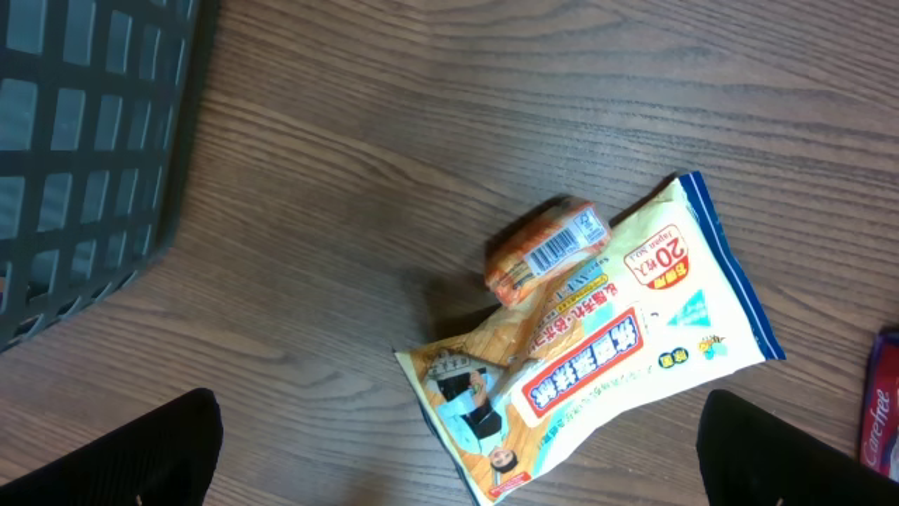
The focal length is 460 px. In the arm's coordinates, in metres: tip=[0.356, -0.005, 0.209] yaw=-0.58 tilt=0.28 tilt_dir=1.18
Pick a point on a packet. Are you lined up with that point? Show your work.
Packet: at (638, 325)
Going straight down, the gripper lands at: (468, 247)
Error right in the picture ≈ 0.107 m
Error up in the picture ≈ -0.042 m
Picture right, in the arm's axes = (cos(yaw), sin(yaw)) = (cos(-0.58), sin(-0.58)) = (0.836, -0.548)
Picture up, in the arm's axes = (-sin(yaw), cos(yaw)) = (0.548, 0.836)
Move = error right × picture right + error up × picture up = 0.107 × (0.836, -0.548) + (-0.042) × (0.548, 0.836) = (0.066, -0.094) m
New position = tip + move = (0.356, -0.005) + (0.066, -0.094) = (0.422, -0.099) m
Length of the move = √(0.066² + (-0.094)²) = 0.115 m
Lined up (within 0.02 m)? 0.115 ≥ 0.02, so no
